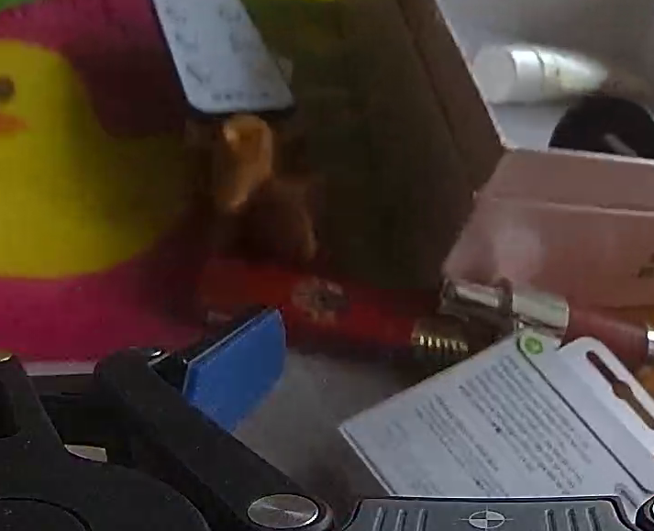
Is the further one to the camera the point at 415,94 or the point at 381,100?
the point at 381,100

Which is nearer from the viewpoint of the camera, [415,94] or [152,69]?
[415,94]

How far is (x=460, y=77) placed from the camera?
0.623 ft

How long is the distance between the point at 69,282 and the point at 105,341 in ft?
0.07

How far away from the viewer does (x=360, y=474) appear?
5.93 inches

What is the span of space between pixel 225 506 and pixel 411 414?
0.310 feet

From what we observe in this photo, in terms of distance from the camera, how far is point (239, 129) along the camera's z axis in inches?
8.04

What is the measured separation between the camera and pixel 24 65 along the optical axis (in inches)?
9.40

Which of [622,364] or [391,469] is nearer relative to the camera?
[391,469]

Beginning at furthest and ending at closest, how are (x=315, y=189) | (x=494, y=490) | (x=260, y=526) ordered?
1. (x=315, y=189)
2. (x=494, y=490)
3. (x=260, y=526)

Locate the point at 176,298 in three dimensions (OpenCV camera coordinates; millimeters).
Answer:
(-43, 10, 194)

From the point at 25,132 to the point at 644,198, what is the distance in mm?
204

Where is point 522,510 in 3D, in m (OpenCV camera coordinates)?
(0.019, 0.026, 0.066)

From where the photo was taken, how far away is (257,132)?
0.21 metres

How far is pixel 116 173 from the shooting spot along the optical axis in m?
0.22

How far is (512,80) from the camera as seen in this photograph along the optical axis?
0.29 metres

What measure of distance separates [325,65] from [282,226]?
122 mm

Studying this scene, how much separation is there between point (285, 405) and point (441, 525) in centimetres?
11.9

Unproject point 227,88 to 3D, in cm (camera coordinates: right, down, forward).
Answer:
(-3.4, -5.7, 21.9)

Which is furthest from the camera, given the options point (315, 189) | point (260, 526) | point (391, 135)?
point (391, 135)

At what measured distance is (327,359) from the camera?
19.4 cm

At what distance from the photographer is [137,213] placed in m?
0.21

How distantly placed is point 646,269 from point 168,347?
15.5 centimetres
